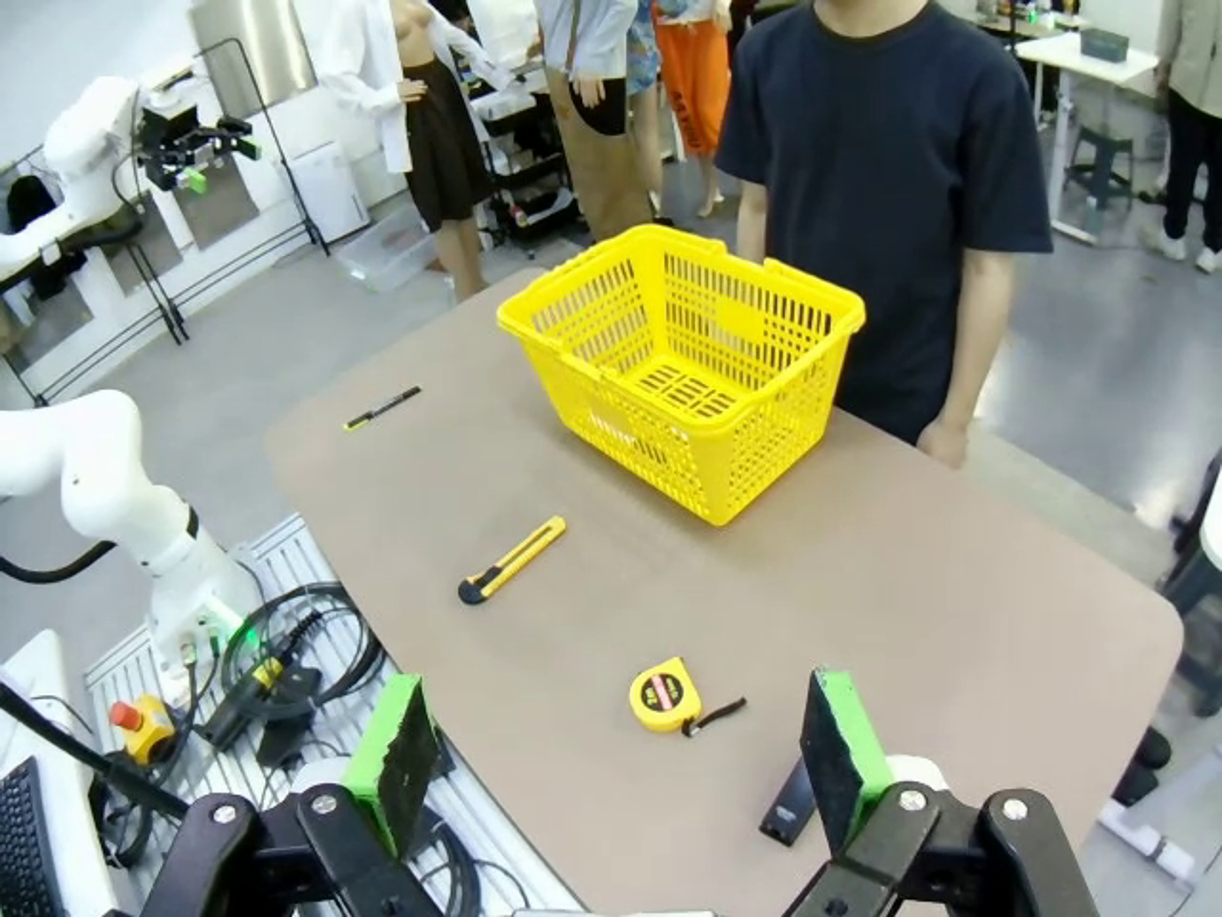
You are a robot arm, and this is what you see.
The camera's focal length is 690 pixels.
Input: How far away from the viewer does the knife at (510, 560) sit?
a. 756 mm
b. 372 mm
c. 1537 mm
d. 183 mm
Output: a
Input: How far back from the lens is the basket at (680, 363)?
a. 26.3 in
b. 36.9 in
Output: b
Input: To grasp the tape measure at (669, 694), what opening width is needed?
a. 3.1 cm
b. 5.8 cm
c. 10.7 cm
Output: b
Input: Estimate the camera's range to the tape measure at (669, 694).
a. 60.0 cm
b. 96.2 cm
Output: a
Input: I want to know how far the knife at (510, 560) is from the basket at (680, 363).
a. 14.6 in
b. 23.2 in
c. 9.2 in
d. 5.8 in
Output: a
